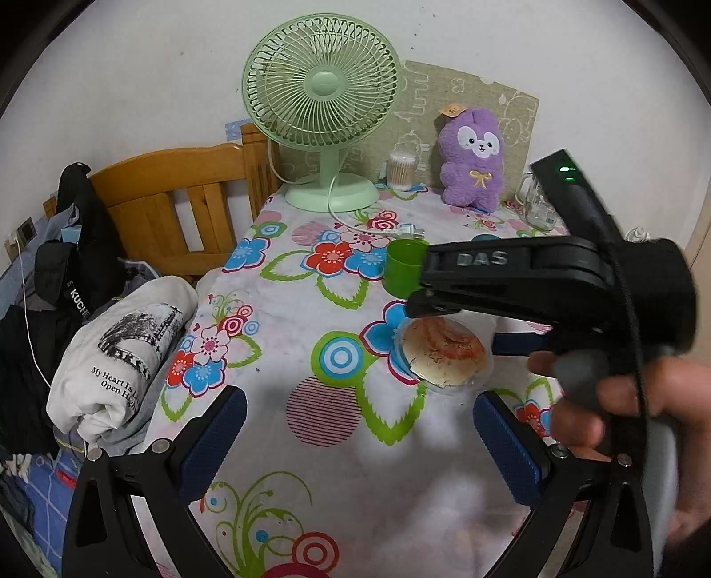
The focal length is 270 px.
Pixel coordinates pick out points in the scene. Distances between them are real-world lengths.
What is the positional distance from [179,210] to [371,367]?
2.187ft

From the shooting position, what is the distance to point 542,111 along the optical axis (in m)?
0.392

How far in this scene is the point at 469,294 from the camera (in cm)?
12.3

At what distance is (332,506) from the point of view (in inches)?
5.83

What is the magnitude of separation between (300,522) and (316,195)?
44.8 cm

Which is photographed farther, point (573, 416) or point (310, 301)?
point (310, 301)

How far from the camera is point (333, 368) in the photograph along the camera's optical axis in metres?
0.228

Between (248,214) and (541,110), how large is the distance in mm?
752

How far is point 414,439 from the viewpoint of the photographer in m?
0.185

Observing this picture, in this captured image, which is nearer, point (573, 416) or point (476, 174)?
point (573, 416)

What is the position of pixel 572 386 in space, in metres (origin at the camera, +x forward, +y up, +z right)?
(0.091, -0.034, 0.096)

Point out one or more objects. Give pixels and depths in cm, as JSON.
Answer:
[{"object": "white cup", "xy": [445, 356], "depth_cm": 21.6}]

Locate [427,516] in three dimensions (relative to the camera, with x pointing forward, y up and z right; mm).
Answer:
(143, -140, 47)

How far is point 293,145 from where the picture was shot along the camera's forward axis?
33.4 cm

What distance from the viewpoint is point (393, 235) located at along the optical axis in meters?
0.379

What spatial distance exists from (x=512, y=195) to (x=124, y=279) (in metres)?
1.097

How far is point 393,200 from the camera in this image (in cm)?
48.4

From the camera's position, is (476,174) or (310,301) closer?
(310,301)
